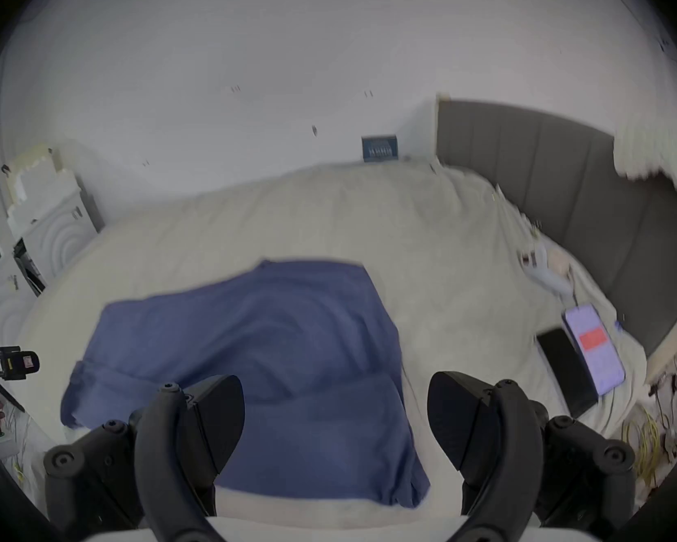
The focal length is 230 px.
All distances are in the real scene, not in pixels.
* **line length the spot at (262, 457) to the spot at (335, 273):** 30 centimetres
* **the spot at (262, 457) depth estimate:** 20 centimetres
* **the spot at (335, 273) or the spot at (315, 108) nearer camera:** the spot at (335, 273)
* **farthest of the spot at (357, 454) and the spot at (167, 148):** the spot at (167, 148)
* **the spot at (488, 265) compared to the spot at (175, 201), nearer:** the spot at (488, 265)
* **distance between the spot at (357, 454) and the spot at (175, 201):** 144 centimetres
